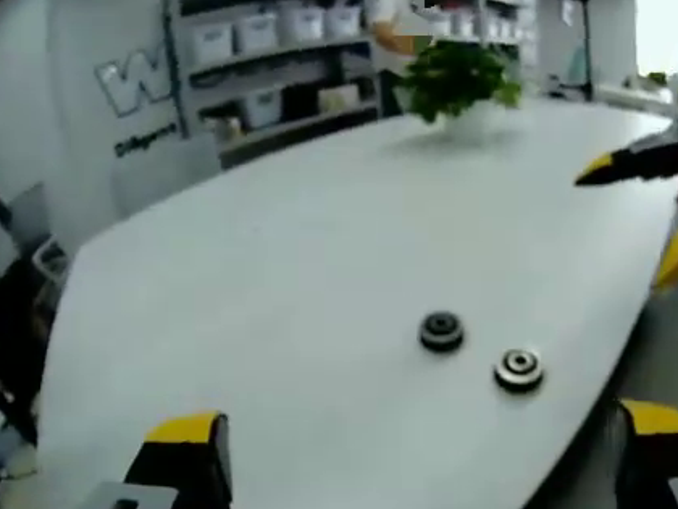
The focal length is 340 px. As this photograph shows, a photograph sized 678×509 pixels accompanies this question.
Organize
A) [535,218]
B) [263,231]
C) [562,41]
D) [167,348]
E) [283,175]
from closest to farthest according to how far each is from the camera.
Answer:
[167,348] → [535,218] → [263,231] → [283,175] → [562,41]

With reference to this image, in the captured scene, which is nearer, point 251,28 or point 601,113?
point 601,113

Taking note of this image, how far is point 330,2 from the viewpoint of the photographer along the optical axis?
2439 mm

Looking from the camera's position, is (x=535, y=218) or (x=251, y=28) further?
(x=251, y=28)

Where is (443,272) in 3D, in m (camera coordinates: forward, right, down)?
(0.408, 0.127, 0.022)

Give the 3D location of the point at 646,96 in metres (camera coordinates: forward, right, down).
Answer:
(2.081, 2.904, -1.624)

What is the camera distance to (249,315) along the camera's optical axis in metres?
0.419

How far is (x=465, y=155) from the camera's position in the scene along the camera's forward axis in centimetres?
78.6

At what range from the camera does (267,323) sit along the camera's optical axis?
39.9cm

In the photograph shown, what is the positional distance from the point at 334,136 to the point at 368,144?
25.6cm

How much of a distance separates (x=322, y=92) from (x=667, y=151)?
2.518 m

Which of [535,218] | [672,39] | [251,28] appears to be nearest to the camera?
[535,218]

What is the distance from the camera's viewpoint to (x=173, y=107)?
2.264m

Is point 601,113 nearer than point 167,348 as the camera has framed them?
No

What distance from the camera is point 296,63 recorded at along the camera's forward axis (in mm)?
2593

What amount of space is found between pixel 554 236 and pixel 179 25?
2269 mm

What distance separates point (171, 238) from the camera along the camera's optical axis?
718 mm

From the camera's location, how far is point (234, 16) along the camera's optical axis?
2.167 metres

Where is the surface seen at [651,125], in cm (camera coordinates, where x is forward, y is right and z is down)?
(93.2, 129.2, -57.7)

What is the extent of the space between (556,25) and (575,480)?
5772mm

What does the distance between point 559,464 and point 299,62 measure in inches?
119.98

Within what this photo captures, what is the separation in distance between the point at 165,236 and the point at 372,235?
1.682ft

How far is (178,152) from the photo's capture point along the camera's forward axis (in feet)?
3.812
